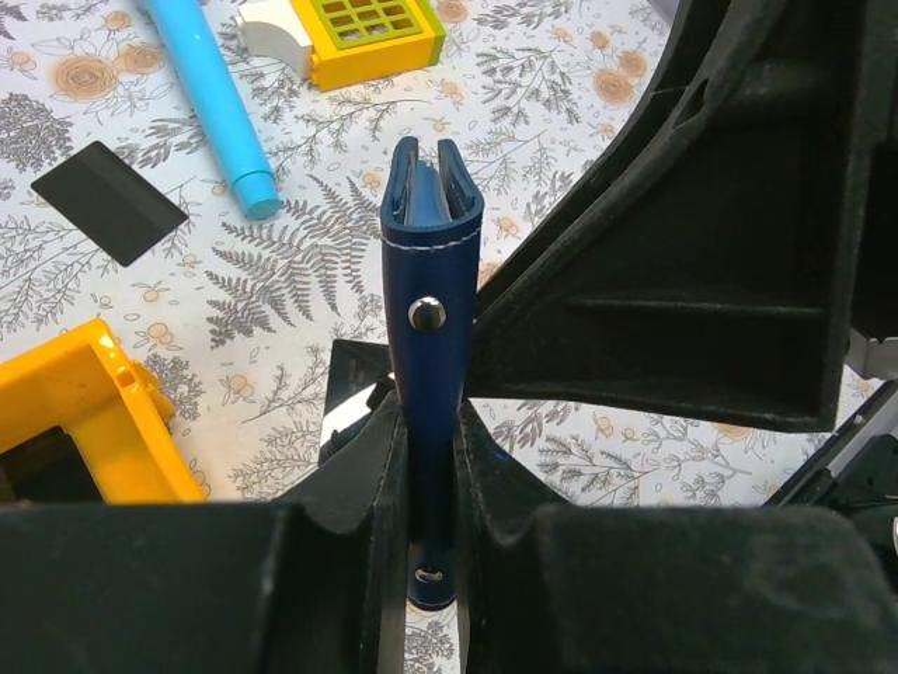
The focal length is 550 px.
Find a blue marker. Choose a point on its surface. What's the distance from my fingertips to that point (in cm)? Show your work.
Where the fingertips would meet: at (431, 408), depth ≈ 14.9 cm
Blue marker: at (257, 188), depth ≈ 35.8 cm
Ahead = object depth - fingertip depth = 35.8 - 14.9 = 20.9 cm
Right of the fingertips ≈ -11.7 cm
Down from the fingertips ≈ -11.8 cm
Total distance = √(ahead² + right² + down²) = √(20.9² + (-11.7)² + (-11.8)²) = 26.7 cm
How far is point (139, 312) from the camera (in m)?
0.342
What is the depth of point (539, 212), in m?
0.434
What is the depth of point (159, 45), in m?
0.407
